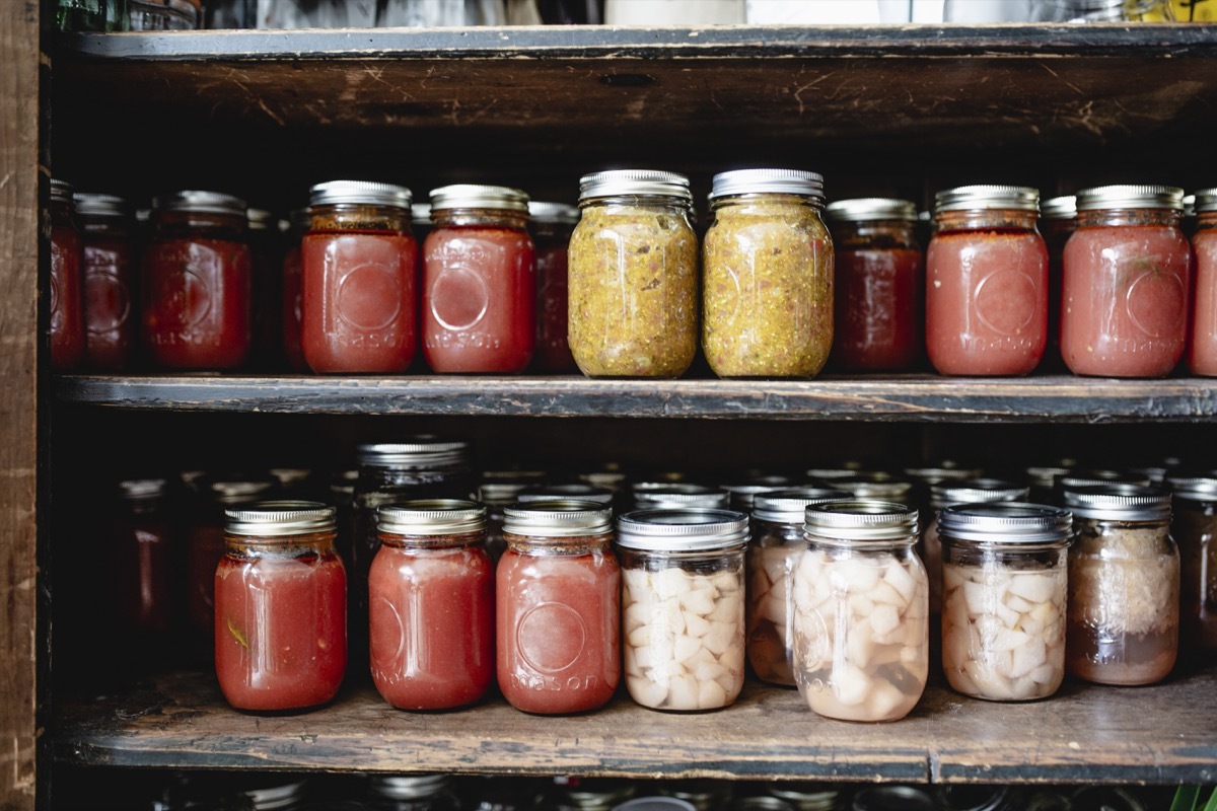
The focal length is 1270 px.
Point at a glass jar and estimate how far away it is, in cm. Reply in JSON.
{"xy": [859, 611], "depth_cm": 79.3}
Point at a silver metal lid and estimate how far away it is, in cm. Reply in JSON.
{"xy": [1006, 523], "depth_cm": 80.7}
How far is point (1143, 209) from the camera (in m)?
0.822
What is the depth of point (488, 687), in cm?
83.8
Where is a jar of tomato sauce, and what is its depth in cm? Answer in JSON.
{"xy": [279, 608], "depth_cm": 80.0}
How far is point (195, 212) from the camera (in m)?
0.874
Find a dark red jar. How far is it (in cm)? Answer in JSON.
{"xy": [359, 280], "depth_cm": 84.6}
